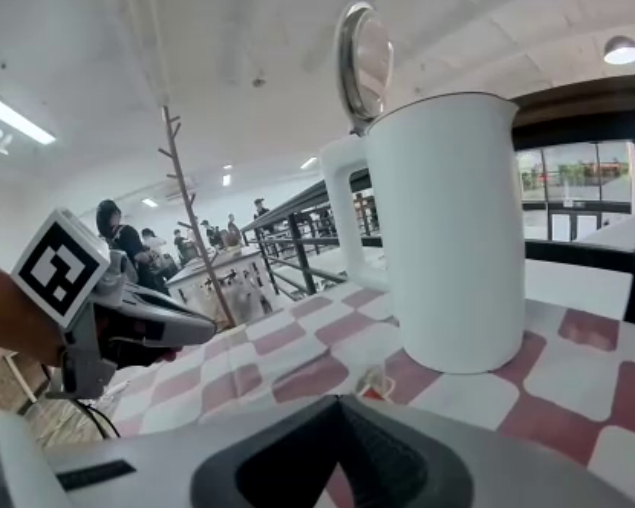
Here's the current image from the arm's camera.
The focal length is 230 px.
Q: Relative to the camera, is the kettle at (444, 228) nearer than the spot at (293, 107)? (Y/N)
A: Y
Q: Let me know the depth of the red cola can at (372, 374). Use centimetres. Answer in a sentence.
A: No red cola can in view, so I can't say.
